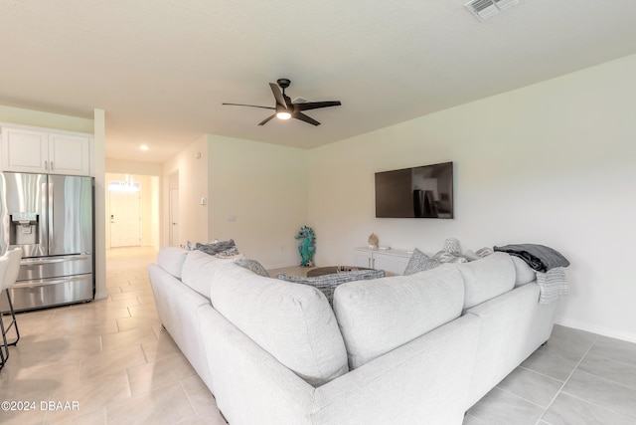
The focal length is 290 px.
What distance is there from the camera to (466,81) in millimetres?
3055

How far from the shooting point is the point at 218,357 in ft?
4.53

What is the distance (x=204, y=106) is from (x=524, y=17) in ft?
11.2

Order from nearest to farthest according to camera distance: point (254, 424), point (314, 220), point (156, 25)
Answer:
point (254, 424)
point (156, 25)
point (314, 220)

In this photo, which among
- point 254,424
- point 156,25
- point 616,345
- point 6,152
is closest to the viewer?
point 254,424

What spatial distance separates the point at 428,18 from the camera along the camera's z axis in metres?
2.09

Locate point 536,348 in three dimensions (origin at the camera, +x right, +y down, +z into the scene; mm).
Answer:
(1767, 1103, 2330)

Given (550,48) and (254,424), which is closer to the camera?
(254,424)

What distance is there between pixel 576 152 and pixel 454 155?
1.23m

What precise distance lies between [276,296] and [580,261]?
3.27 metres

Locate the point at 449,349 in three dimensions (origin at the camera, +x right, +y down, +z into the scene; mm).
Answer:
(586, 611, 1280)

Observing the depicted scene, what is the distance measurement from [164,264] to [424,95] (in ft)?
10.9

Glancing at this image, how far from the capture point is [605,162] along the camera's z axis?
2.73 metres

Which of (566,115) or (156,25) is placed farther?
(566,115)

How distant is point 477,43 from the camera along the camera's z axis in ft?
7.82

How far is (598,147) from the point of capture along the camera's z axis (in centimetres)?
276

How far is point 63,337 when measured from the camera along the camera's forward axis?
8.72 feet

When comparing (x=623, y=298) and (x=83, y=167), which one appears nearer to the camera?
(x=623, y=298)

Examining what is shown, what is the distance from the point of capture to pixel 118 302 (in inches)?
146

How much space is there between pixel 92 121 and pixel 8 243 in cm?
202

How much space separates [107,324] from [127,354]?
0.87 m

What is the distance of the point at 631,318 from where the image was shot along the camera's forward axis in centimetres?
262

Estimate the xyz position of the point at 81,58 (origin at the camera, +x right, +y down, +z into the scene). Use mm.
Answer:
(-2113, -1379, 2574)
